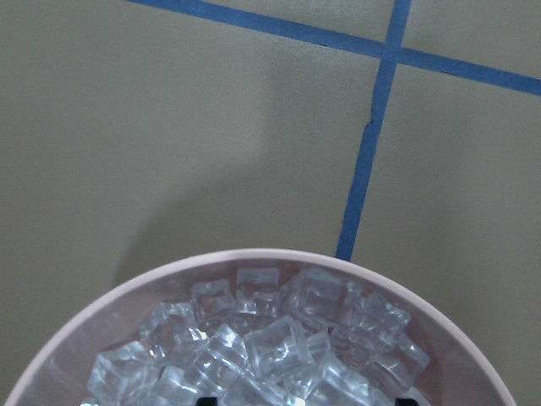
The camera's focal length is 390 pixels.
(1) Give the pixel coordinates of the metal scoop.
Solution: Not in this picture.
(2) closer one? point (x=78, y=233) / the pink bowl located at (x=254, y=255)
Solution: pink bowl located at (x=254, y=255)
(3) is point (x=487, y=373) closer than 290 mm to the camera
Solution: Yes.
